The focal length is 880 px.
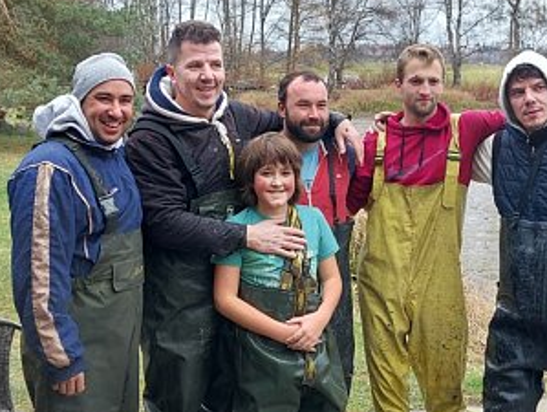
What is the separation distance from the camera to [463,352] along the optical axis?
138 inches

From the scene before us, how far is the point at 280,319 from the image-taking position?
9.95 ft

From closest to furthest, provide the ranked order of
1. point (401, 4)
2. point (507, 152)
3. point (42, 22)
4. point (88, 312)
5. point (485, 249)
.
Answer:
point (88, 312) → point (507, 152) → point (485, 249) → point (42, 22) → point (401, 4)

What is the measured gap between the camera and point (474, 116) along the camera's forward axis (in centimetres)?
347

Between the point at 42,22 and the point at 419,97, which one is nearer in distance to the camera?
the point at 419,97

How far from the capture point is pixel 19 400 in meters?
5.08

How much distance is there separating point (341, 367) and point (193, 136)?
991mm

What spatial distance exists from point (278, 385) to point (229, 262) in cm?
45

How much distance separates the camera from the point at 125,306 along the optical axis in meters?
2.85

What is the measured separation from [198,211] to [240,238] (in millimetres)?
210

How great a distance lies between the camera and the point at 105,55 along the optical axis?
292cm

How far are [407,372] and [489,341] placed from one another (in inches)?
14.4

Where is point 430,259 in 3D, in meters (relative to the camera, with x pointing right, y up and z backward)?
(0.62, -0.21, -3.43)

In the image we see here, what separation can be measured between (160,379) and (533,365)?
1.38m

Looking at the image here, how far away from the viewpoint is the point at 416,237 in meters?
3.42

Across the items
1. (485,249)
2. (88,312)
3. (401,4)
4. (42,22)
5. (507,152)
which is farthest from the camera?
(401,4)

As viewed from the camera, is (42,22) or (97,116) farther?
(42,22)

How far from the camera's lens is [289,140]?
3257 mm

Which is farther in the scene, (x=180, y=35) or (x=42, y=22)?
(x=42, y=22)

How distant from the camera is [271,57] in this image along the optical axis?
39.0 m

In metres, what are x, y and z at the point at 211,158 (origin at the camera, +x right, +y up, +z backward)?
(-0.22, 0.17, -3.10)

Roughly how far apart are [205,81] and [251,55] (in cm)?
3643

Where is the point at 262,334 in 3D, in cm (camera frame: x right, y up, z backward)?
(-4, -43, -300)
